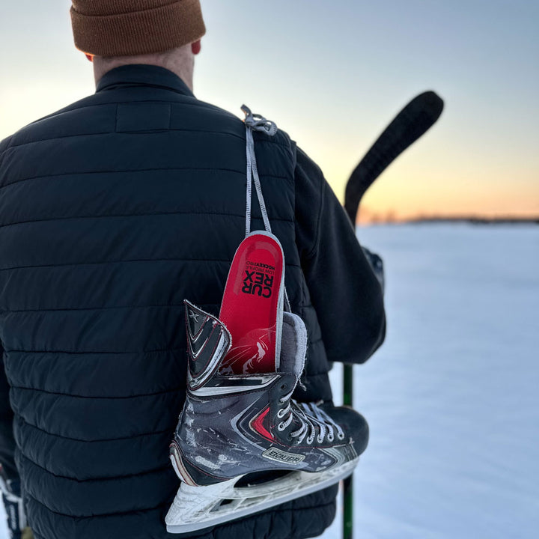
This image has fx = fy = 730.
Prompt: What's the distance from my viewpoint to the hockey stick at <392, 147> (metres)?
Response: 1.313 m

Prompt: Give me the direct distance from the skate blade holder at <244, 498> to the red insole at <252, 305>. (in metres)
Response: 0.288 m

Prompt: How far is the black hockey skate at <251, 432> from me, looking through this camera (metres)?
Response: 0.971 m

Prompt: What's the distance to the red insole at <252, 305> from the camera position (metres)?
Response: 1.013 m

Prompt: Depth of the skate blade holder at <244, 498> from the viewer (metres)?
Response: 1.060 m

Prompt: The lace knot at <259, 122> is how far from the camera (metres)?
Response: 1.061 m

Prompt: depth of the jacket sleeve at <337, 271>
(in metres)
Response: 1.166 m

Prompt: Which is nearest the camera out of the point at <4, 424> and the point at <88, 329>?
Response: The point at <88, 329>

